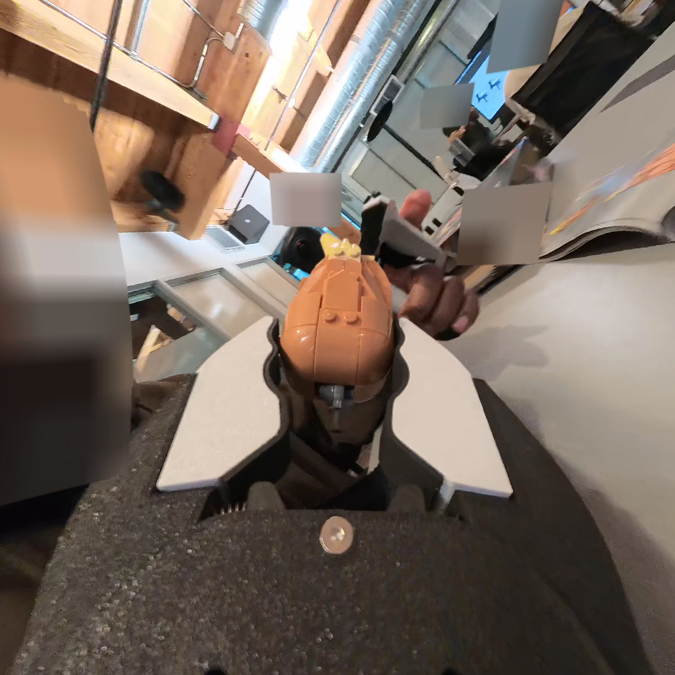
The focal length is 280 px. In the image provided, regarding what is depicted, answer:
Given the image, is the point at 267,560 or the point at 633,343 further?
the point at 633,343

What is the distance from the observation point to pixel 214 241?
384.2 cm

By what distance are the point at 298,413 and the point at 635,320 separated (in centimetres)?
34.5

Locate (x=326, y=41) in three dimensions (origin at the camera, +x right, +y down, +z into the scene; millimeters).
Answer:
(-145, -4019, 3842)

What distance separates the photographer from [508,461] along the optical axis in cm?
6.7

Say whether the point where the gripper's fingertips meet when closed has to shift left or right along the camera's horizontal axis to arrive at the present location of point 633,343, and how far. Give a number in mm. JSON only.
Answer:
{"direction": "right", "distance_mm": 172}

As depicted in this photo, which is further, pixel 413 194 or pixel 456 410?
pixel 413 194

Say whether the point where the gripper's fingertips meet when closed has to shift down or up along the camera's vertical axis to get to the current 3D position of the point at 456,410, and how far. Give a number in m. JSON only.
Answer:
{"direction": "down", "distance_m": 0.029}

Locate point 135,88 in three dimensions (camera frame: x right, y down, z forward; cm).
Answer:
(-144.5, -178.1, 202.2)

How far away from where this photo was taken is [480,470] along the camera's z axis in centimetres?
6.5

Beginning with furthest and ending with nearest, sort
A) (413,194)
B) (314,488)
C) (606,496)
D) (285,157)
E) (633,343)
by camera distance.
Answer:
1. (285,157)
2. (314,488)
3. (413,194)
4. (633,343)
5. (606,496)

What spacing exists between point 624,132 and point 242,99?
3391mm

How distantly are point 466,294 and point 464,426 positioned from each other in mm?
188

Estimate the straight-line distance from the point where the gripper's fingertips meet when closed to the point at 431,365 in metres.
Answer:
0.060

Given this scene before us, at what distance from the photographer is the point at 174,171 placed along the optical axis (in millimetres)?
3214

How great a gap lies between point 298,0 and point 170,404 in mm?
3145

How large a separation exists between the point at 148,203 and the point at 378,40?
3670 millimetres

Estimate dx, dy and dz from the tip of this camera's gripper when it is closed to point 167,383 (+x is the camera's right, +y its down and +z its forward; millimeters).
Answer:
(-218, 67, 219)

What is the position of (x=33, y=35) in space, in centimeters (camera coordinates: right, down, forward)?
(-157.8, -157.1, 147.2)

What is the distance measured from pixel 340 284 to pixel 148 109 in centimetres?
365.2

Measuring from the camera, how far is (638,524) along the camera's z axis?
112mm

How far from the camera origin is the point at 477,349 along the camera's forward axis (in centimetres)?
30.8

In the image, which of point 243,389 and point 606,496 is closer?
point 243,389

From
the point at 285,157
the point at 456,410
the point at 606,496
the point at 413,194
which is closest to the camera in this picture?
the point at 456,410

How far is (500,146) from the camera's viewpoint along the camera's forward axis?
3.404m

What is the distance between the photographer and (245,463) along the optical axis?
65 mm

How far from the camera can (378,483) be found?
0.295 m
